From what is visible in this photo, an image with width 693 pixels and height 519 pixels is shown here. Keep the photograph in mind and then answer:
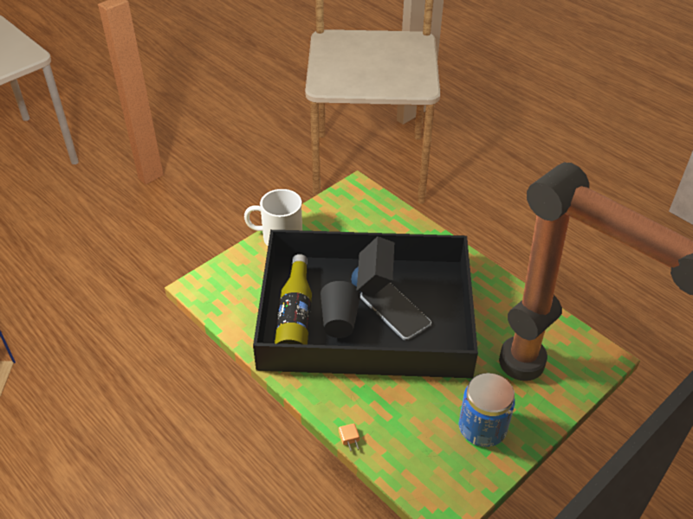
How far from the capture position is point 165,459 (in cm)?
220.8

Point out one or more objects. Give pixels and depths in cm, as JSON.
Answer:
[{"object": "phone", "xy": [398, 311], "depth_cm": 158.4}, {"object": "mug", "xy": [277, 207], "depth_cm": 173.2}]

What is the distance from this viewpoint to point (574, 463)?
7.244ft

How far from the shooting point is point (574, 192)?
3.922 feet

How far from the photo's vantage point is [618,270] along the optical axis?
2.71 metres

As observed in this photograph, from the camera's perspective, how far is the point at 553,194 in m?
1.18

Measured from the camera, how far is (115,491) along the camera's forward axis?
7.023ft

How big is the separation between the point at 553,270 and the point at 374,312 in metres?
0.41

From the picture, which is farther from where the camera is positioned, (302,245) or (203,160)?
(203,160)

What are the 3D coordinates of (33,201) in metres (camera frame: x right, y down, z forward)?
(-1.135, -0.212, 2.938)

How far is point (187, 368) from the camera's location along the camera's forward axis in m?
2.42

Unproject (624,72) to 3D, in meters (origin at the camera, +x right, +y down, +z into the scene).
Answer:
(1.216, -0.822, 3.551)

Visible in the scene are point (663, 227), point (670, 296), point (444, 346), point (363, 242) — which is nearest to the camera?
point (663, 227)

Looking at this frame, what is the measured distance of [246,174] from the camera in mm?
3051

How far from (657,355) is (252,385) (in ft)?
4.03

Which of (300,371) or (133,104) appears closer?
(300,371)

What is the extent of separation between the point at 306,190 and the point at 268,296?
1429 mm

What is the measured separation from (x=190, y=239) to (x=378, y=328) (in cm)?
139.5
